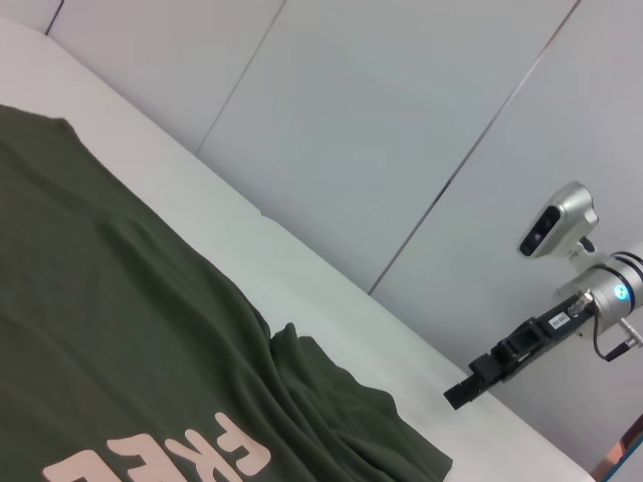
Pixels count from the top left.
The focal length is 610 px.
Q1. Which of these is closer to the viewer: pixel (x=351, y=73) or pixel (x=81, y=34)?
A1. Of pixel (x=351, y=73) and pixel (x=81, y=34), the camera is closer to pixel (x=351, y=73).

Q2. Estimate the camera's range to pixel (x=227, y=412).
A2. The distance between the lens and pixel (x=227, y=412) is 41 cm.

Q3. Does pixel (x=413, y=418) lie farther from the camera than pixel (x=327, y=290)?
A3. no

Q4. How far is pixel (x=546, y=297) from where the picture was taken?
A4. Along the camera's viewing axis, pixel (x=546, y=297) is 83 cm out.

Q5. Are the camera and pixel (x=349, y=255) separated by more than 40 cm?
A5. yes

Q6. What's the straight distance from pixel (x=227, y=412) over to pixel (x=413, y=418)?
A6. The straight-line distance between pixel (x=227, y=412) and pixel (x=413, y=418) is 24 cm.

